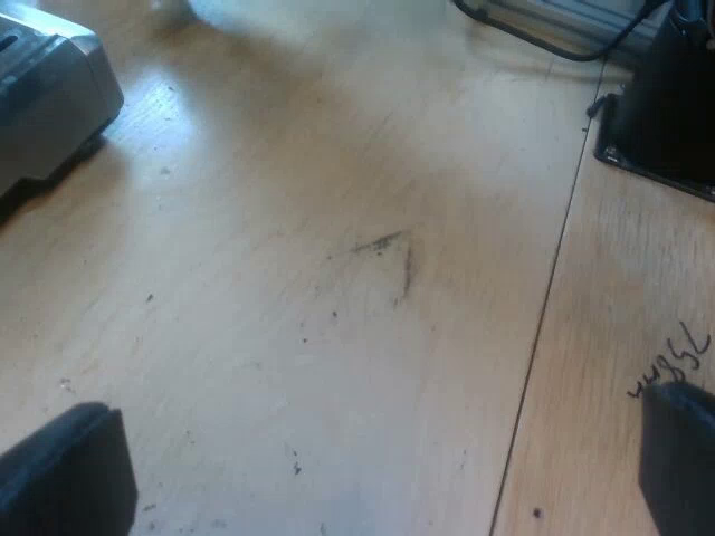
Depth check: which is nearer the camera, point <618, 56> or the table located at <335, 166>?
It looks like the table located at <335, 166> is nearer.
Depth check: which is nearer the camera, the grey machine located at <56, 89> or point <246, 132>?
It looks like the grey machine located at <56, 89> is nearer.
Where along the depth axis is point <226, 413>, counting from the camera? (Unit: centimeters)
Estimated at 27.8 cm.
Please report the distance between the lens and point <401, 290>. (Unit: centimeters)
Depth: 33.8 cm.
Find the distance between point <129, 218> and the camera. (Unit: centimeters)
The depth is 33.5 cm.
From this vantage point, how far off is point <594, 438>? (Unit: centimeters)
30.3 cm or so.
